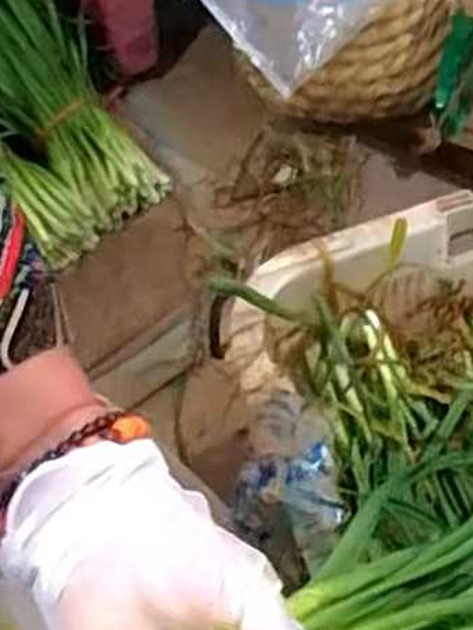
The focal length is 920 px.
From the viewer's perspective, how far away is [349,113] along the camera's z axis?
1219mm

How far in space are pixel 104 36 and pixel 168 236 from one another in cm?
32.6

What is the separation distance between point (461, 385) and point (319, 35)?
52.9 cm

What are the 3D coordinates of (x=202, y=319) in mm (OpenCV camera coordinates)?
(-37, 3, 1049)

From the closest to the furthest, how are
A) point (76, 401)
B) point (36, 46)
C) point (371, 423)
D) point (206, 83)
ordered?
point (76, 401) → point (371, 423) → point (36, 46) → point (206, 83)

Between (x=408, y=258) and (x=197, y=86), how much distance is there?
748 mm

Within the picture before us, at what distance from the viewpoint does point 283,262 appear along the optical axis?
0.661m

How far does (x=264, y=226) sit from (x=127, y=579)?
2.706ft

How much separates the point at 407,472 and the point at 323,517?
0.116 metres

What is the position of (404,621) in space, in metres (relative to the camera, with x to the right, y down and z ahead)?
(0.071, 0.128, 0.394)

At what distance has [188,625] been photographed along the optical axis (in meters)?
0.342

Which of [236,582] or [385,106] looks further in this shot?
[385,106]

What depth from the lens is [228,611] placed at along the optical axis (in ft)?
1.107

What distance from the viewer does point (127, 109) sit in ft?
4.250

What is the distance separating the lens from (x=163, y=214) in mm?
1139

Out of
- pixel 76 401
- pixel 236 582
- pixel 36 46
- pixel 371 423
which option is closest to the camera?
pixel 236 582

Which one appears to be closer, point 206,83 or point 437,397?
point 437,397

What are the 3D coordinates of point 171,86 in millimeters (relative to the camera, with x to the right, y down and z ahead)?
(-94, -334, 1332)

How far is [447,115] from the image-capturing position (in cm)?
114.4

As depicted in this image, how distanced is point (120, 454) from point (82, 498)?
21 millimetres

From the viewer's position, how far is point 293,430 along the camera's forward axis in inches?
22.84

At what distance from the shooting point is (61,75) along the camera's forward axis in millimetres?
1182

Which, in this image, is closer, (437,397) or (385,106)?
(437,397)
